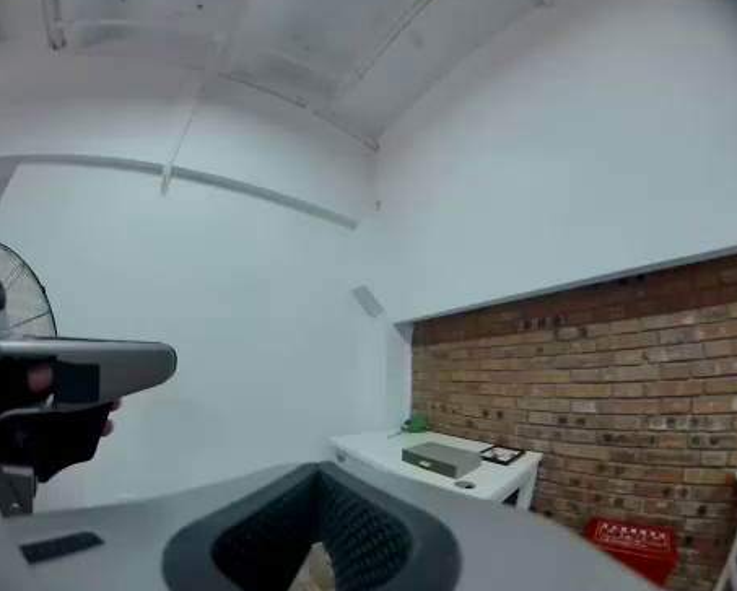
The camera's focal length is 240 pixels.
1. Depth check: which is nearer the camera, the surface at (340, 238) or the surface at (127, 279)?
The surface at (127, 279).
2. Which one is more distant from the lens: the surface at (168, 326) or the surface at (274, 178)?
The surface at (274, 178).
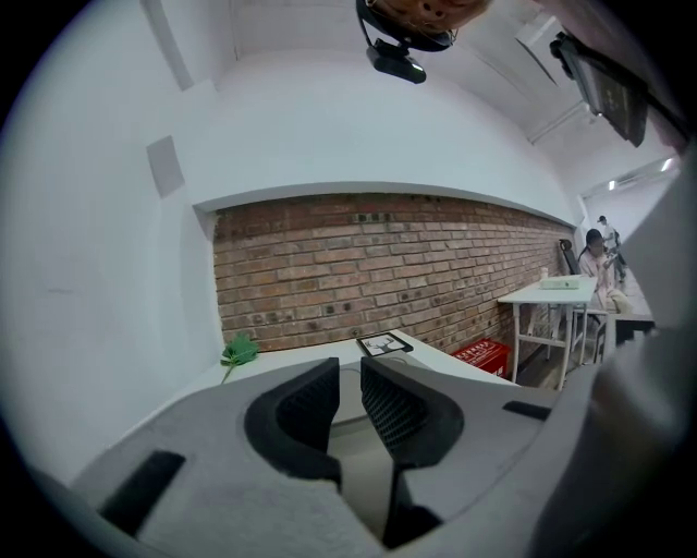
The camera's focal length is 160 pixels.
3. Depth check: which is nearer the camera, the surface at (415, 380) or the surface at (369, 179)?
The surface at (415, 380).
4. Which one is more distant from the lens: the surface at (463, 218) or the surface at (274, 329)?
The surface at (463, 218).
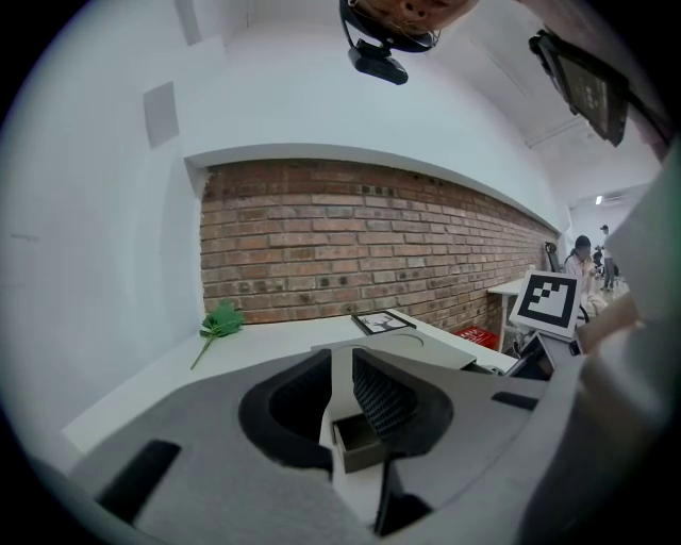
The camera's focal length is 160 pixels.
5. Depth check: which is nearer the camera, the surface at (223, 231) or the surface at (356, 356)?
The surface at (356, 356).
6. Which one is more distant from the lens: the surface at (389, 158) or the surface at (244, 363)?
The surface at (389, 158).
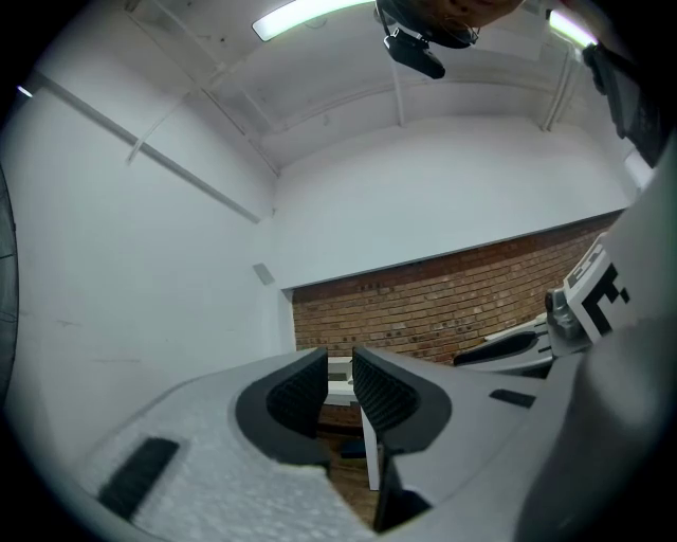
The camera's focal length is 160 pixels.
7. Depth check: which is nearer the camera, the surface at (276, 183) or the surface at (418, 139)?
The surface at (418, 139).
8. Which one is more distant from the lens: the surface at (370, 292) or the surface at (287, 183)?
The surface at (287, 183).
